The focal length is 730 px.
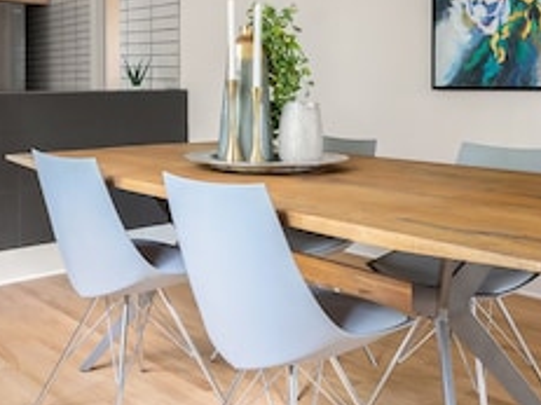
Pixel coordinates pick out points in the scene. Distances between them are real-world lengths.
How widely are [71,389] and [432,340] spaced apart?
130 cm

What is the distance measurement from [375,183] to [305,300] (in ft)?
1.50

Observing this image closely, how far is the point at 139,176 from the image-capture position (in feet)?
6.19

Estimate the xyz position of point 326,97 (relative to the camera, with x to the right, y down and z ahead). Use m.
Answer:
(0.32, -0.62, 4.16)

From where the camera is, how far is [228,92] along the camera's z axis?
201 cm

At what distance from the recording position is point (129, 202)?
388 cm

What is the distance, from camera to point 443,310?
5.43 feet

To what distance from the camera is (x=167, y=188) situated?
154 centimetres

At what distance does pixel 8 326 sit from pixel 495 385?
183 cm

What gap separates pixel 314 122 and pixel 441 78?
5.64ft

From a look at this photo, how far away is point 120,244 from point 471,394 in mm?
1187

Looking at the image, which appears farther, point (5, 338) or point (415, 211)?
point (5, 338)

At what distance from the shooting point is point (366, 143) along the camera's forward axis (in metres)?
2.73

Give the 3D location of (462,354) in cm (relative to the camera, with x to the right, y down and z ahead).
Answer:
(63, 49, 254)

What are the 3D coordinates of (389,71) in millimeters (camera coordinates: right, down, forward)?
(628, -704, 3801)

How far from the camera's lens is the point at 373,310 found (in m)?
1.73

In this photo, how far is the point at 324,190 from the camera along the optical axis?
1.67 meters

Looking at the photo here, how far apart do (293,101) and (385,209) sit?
69 centimetres

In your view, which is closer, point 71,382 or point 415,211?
point 415,211

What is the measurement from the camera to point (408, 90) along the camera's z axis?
3.73 metres
